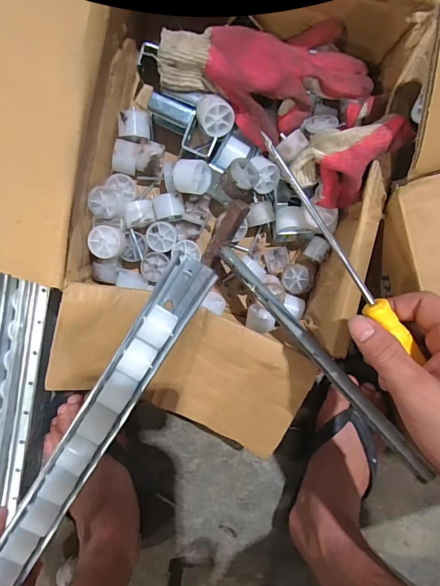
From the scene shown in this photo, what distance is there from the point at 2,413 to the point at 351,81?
52.6 cm

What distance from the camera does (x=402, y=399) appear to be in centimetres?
22.0

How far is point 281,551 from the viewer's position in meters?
0.498

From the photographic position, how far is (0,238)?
320 mm

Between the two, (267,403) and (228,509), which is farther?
(228,509)

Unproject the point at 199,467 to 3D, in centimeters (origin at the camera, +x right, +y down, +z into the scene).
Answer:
(-2.7, 23.1, 47.7)

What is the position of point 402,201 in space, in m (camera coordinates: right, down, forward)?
(0.161, -0.081, 0.319)

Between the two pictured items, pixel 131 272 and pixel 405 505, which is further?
pixel 405 505

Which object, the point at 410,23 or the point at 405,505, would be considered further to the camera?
the point at 405,505

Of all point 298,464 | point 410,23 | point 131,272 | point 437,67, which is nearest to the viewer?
point 437,67

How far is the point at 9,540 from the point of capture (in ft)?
1.123

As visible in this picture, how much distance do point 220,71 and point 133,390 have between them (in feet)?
1.041

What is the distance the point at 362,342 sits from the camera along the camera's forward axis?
0.246m

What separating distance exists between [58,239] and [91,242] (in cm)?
7.4

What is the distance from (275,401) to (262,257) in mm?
173

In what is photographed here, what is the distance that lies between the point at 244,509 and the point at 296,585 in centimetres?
13.9

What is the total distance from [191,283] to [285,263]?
137 mm

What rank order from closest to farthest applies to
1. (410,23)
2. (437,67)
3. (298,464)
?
1. (437,67)
2. (410,23)
3. (298,464)

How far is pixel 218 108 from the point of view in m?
0.370

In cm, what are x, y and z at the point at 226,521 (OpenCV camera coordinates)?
(0.8, 31.1, 49.3)

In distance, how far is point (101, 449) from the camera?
341 millimetres

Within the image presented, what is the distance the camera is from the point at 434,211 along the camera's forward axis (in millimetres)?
316

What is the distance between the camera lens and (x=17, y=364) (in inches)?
16.21
